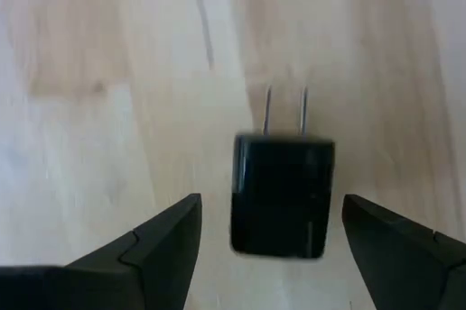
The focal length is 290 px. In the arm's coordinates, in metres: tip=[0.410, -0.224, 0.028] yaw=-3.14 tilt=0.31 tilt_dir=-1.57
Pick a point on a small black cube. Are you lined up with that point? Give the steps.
Small black cube: at (282, 205)
Where the gripper would land: (274, 202)
Error right in the image ≈ 0.002 m
Error up in the image ≈ 0.001 m
Image right, in the arm's axes = (cos(yaw), sin(yaw)) = (cos(-3.14), sin(-3.14)) = (-1.000, -0.002)
Image up, in the arm's axes = (-sin(yaw), cos(yaw)) = (0.002, -1.000)
Move = error right × image right + error up × image up = 0.002 × (-1.000, -0.002) + 0.001 × (0.002, -1.000) = (-0.002, -0.001) m
New position = tip + move = (0.410, -0.224) + (-0.002, -0.001) = (0.408, -0.225) m
Length of the move = √((-0.002)² + (-0.001)²) = 0.002 m
Lined up (within 0.02 m)? 0.002 < 0.02, so yes
